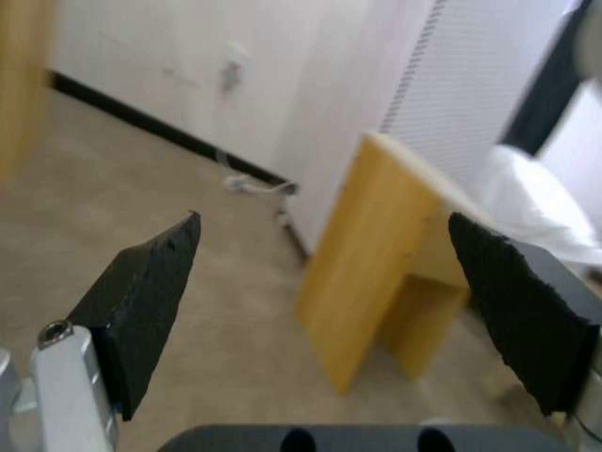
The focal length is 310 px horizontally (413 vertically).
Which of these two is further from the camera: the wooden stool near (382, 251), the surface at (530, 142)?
surface at (530, 142)
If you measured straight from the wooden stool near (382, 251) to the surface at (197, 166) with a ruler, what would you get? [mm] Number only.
805
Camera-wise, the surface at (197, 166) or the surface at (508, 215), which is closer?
surface at (197, 166)
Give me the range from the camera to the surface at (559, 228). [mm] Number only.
1368
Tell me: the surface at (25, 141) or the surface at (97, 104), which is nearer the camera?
surface at (25, 141)
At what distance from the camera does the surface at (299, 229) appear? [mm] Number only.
1086
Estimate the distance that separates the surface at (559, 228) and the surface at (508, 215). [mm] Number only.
229
